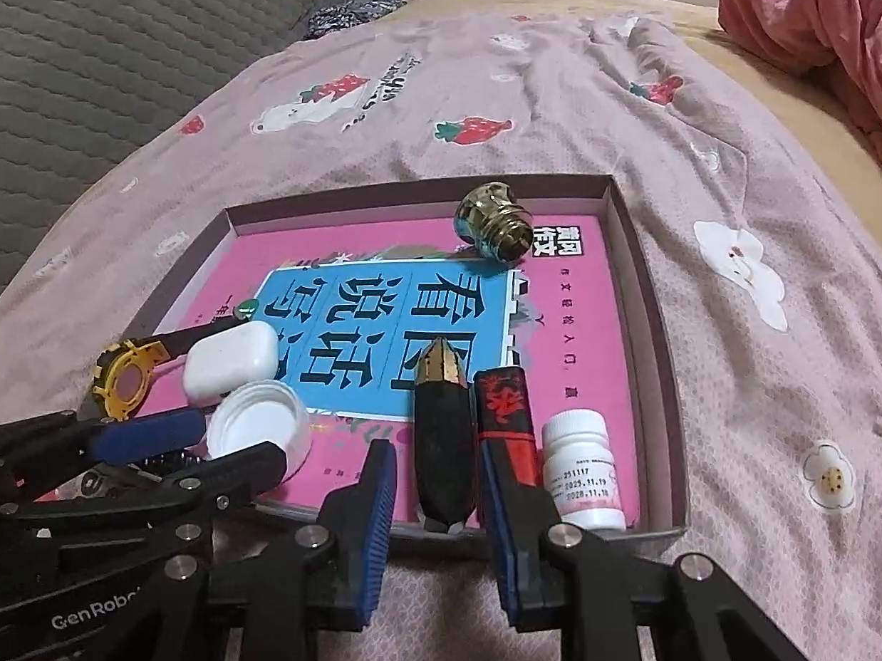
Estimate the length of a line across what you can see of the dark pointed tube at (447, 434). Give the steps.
True span ≈ 2.4 cm
Edge pixels: (413, 435), (475, 434)
Span in pixels = √((475 − 413)² + (435 − 434)²) = 62 px
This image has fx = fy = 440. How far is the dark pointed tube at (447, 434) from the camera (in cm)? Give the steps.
Depth = focal length × true span ÷ span in pixels = 440 × 2.4 ÷ 62 = 17.0 cm
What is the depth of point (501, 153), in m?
0.34
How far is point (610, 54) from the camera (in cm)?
48.9
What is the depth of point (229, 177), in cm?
41.2
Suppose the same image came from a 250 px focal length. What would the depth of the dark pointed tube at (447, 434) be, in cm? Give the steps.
Depth = focal length × true span ÷ span in pixels = 250 × 2.4 ÷ 62 = 9.7 cm
